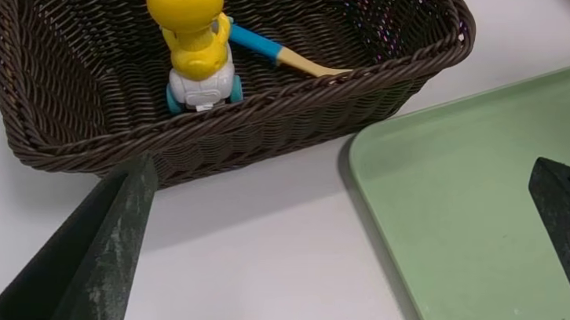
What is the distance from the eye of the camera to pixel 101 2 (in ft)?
1.376

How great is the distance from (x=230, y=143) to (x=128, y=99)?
5.04 inches

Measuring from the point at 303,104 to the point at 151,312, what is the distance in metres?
0.169

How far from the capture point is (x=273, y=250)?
13.88 inches

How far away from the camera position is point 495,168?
37.4cm

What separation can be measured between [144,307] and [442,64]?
249 mm

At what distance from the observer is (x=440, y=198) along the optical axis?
36.3 cm

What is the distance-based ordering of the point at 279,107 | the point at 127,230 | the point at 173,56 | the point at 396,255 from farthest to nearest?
the point at 173,56, the point at 396,255, the point at 279,107, the point at 127,230

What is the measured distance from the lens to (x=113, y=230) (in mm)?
94

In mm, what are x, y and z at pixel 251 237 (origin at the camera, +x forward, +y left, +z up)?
(360, 23, -55)

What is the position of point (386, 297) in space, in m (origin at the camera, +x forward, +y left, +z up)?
(0.326, -0.067, -0.091)

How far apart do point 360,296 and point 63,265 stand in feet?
0.881

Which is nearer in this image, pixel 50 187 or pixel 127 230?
pixel 127 230

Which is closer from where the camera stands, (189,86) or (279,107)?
(279,107)

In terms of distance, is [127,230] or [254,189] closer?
[127,230]

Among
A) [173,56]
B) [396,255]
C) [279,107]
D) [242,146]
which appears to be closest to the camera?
[279,107]

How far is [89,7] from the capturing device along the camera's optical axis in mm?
418

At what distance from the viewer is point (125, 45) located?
447mm

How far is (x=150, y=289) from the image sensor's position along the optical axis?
34.3cm

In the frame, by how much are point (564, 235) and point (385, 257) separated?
242 millimetres

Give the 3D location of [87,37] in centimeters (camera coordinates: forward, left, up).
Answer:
(42.7, 16.2, 10.0)

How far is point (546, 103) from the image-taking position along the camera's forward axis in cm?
40.8

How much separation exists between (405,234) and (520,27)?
250mm
